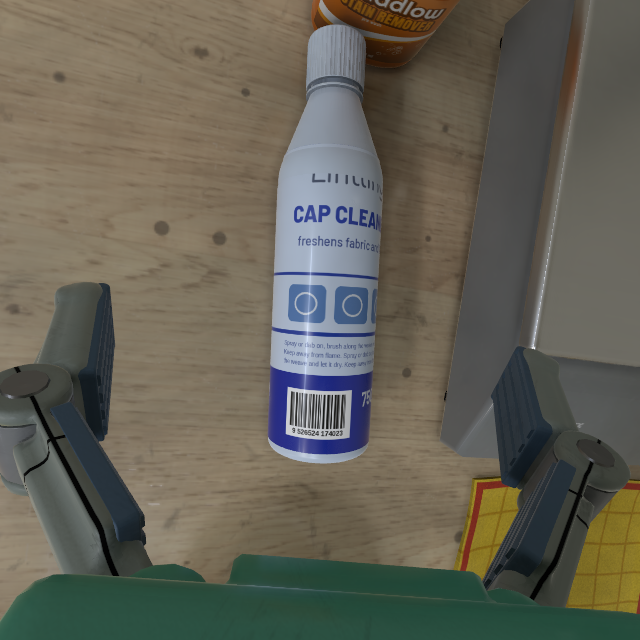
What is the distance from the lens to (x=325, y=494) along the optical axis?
11.95 inches

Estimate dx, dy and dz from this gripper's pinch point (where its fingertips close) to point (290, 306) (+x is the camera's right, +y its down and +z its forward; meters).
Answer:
(-0.017, -0.016, 0.104)

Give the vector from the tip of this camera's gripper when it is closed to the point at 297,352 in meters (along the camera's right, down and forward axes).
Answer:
(-0.013, 0.011, 0.102)

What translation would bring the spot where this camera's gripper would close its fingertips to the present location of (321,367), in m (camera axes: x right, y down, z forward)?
(0.001, 0.020, 0.099)

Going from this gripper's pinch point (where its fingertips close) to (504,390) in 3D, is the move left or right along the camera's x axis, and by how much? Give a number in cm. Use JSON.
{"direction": "right", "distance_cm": 6.0}

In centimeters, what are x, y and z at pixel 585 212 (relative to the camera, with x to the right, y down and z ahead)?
(14.8, -6.0, 21.6)

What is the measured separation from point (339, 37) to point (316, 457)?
9.85 inches

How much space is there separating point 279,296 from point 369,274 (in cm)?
5.7

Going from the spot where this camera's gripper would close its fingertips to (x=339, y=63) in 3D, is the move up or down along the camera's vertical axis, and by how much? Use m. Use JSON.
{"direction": "up", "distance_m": 0.162}

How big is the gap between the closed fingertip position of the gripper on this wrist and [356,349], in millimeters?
108

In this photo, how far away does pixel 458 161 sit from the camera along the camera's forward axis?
310 mm

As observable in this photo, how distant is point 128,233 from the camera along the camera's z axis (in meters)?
0.26

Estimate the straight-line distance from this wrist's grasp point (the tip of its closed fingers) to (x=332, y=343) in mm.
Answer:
99

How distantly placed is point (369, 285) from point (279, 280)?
5.5 cm

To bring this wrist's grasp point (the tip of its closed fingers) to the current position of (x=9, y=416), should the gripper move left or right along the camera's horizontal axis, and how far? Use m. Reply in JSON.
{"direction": "left", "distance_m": 0.054}

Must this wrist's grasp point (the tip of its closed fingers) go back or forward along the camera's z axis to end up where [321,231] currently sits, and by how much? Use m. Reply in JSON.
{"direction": "forward", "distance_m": 0.095}

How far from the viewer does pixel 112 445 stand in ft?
0.87

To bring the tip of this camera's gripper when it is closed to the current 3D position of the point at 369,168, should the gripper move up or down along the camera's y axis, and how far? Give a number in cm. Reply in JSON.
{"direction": "up", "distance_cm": 9.8}

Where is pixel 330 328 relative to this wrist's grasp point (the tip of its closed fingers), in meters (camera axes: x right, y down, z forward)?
(0.006, -0.003, 0.098)

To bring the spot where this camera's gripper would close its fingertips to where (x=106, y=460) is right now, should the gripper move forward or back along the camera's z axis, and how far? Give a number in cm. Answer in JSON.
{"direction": "back", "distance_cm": 6.2}
